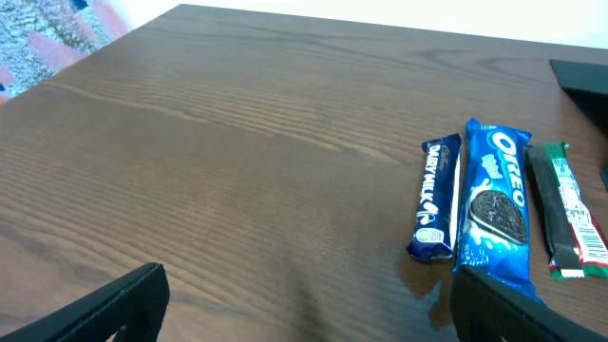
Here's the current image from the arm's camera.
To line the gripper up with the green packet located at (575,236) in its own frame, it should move 19.7 cm to the right and 6.9 cm down.
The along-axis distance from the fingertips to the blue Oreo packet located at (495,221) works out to 10.4 cm.
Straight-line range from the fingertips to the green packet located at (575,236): 23.5 cm.
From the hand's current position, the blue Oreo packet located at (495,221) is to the right.
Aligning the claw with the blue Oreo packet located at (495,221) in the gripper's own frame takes 13.1 cm to the right and 5.3 cm down.
